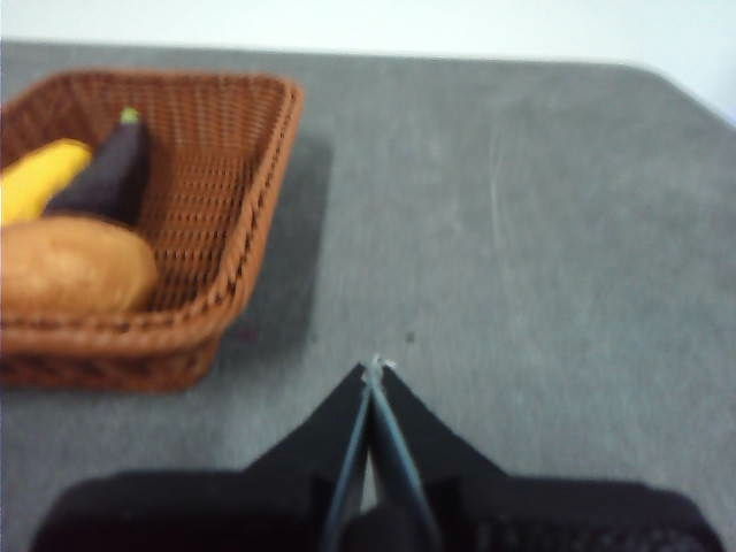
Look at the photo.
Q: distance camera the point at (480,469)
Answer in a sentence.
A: In this image, the depth of the point at (480,469) is roughly 8.0 cm.
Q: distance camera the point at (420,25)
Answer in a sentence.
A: In this image, the depth of the point at (420,25) is roughly 67.2 cm.
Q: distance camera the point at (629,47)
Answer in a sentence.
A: In this image, the depth of the point at (629,47) is roughly 69.8 cm.
